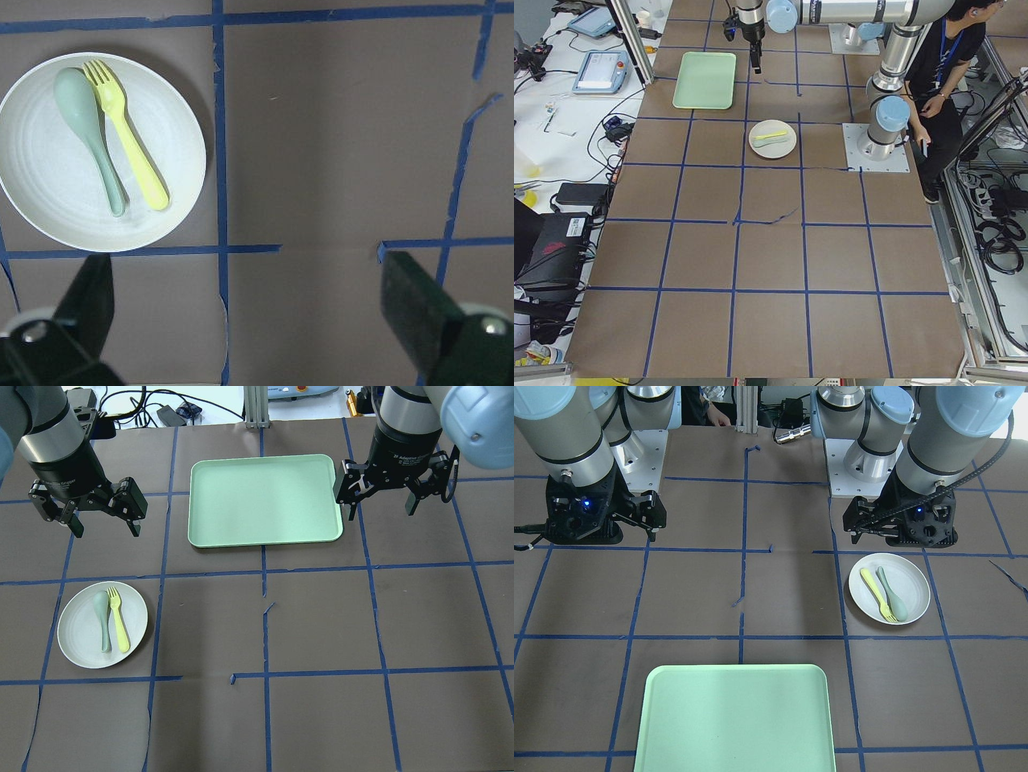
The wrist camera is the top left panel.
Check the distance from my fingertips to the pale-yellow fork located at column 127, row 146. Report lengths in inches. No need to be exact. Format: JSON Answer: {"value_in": 12}
